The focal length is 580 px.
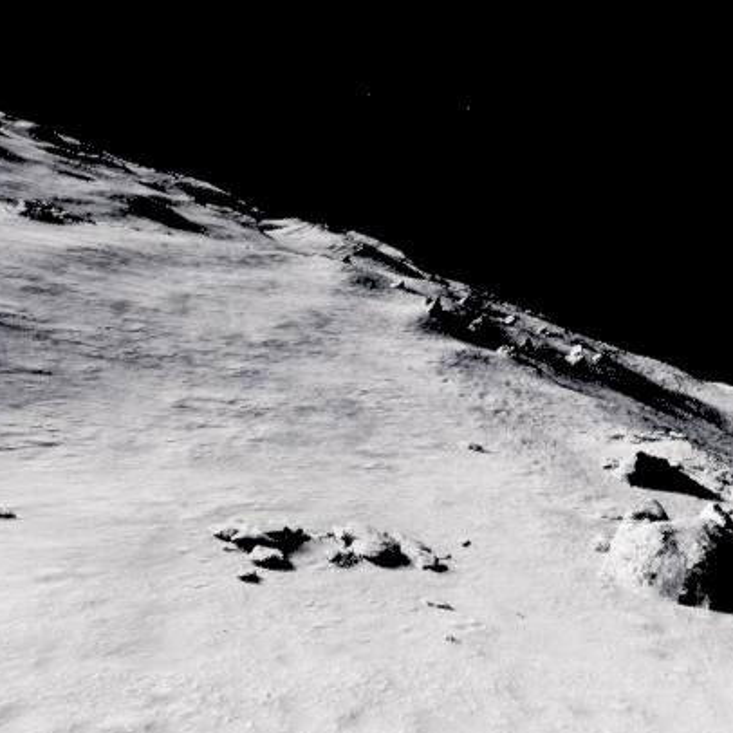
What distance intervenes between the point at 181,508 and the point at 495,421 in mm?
35872

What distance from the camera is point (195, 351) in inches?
1937

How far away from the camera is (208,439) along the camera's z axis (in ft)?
98.3

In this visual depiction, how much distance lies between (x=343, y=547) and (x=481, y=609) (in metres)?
4.45

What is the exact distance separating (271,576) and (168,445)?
14.8 m

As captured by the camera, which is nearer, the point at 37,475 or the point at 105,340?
the point at 37,475

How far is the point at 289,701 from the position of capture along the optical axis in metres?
9.41

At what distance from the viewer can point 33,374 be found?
3090 centimetres

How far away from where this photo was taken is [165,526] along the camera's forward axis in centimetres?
1726

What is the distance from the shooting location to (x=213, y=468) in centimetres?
2502

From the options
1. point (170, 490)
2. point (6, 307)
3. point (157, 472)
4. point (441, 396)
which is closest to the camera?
point (170, 490)

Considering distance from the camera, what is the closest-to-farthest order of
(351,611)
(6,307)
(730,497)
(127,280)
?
(351,611), (730,497), (6,307), (127,280)

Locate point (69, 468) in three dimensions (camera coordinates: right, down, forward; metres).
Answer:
(-11.44, 3.96, 21.37)

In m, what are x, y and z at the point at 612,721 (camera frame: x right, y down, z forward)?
(4.17, 6.08, 10.14)

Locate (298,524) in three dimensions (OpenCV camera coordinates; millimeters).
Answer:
(-2336, 5358, 19275)

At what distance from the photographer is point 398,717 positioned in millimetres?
9347

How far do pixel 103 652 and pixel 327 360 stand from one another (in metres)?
49.4

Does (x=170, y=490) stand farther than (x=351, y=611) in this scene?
Yes

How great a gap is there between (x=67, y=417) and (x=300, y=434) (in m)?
13.6

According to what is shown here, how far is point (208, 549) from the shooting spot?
1583cm

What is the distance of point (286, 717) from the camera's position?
8.95 m

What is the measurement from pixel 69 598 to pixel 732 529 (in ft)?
64.7

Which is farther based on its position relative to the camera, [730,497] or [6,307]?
[6,307]
